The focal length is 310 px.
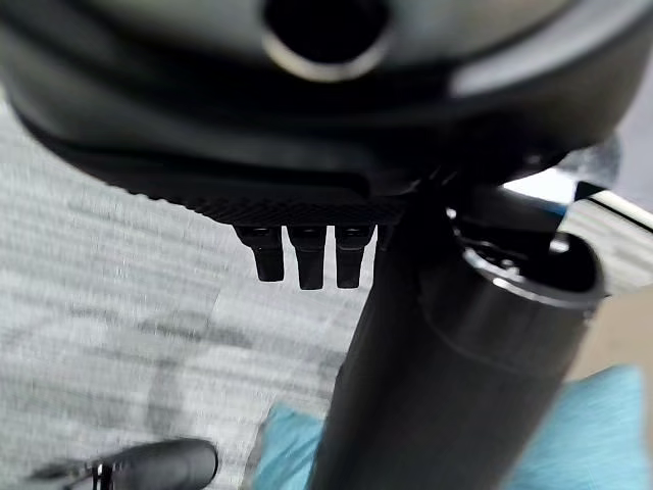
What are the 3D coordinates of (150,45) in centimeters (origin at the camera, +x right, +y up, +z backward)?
(-2.7, 3.0, -4.4)

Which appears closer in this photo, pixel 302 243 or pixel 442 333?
pixel 442 333

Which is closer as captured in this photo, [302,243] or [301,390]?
[302,243]

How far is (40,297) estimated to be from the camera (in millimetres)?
474

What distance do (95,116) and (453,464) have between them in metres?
0.103

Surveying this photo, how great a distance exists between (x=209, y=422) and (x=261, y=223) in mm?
518

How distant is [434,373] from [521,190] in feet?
0.137

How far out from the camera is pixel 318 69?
1.88 inches

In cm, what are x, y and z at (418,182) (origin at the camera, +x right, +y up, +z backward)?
(1.7, 1.6, -6.7)

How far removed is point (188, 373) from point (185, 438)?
9.5 cm

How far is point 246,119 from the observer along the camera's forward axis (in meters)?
0.053

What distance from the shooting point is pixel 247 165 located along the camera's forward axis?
61 mm

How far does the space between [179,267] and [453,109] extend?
1.926 ft

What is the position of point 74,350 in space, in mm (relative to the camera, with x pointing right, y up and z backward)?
(-405, -143, -469)

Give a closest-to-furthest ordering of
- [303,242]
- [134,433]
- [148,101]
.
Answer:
[148,101]
[303,242]
[134,433]

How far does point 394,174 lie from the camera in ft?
0.211

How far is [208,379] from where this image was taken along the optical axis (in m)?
0.514

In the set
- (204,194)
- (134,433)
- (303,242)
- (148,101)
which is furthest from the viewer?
(134,433)

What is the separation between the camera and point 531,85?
0.156 feet

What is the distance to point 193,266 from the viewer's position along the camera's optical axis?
21.90 inches

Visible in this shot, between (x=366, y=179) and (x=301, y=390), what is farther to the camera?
(x=301, y=390)

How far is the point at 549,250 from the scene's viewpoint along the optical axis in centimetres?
6.5

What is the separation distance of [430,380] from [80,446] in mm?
595
